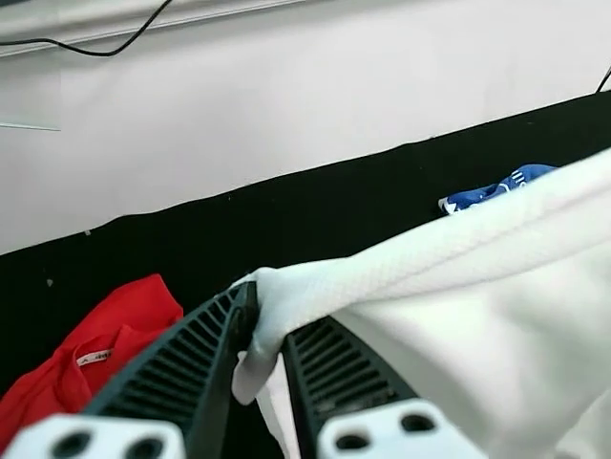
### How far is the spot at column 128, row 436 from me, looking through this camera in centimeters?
7 centimeters

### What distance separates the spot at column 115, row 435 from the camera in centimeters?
7 centimeters

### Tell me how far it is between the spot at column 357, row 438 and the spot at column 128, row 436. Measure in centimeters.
4 centimeters

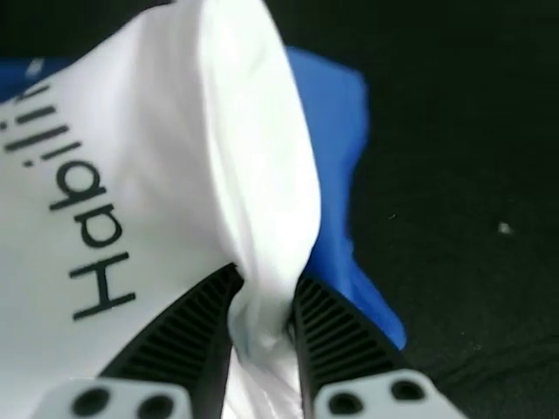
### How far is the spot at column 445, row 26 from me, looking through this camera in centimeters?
24 centimeters

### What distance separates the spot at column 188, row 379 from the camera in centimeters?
8 centimeters

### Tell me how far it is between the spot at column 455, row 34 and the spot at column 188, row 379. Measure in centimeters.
24 centimeters

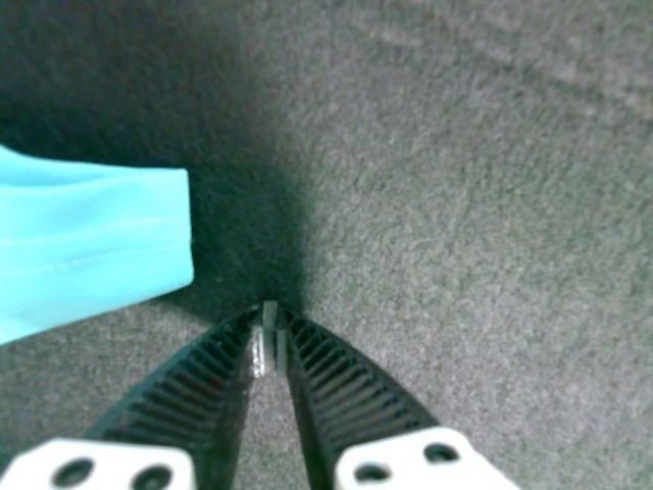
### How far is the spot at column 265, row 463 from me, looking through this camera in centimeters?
17 centimeters

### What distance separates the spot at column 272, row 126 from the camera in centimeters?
14 centimeters

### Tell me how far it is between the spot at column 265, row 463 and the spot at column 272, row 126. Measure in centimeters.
12 centimeters

